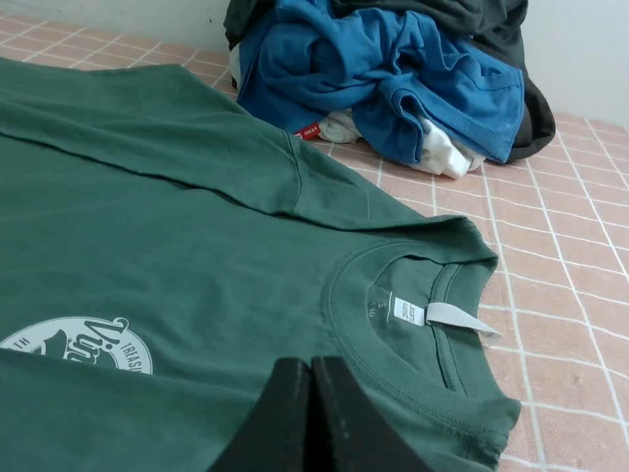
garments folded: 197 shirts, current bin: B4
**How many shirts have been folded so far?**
197 shirts have been folded so far.

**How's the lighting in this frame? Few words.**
Bright, even, soft shadows.

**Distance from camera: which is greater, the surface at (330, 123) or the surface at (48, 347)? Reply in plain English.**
Comparing how far the surface at (330, 123) and the surface at (48, 347) are from the camera, the farther is the surface at (330, 123).

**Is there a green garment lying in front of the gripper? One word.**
Yes

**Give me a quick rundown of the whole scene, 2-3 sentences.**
A green shirt with a round white print is spread on a surface with a pale grid over a pinkish-tan background. Behind it sits a crumpled pile of blue, black and white fabric against a light wall. Dark gripper fingers poke in at the bottom of the frame.

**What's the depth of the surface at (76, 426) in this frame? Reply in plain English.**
Looking through the camera, the surface at (76, 426) is about 261mm away.

